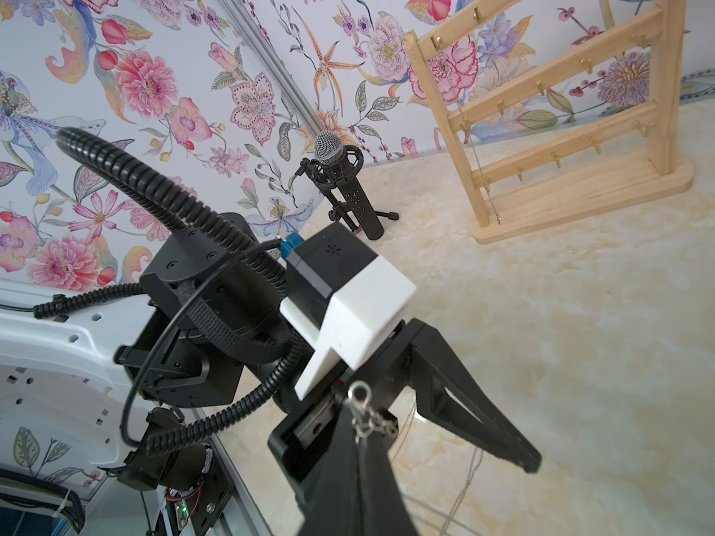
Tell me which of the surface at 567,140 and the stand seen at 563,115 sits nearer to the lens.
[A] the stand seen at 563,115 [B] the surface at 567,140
B
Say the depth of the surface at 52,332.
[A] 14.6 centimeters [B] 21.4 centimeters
B
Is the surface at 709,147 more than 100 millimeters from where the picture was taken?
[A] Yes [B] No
A
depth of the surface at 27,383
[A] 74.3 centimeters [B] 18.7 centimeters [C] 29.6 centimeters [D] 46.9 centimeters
C
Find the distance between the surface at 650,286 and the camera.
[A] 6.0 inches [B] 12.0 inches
B
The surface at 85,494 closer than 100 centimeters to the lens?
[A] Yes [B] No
A
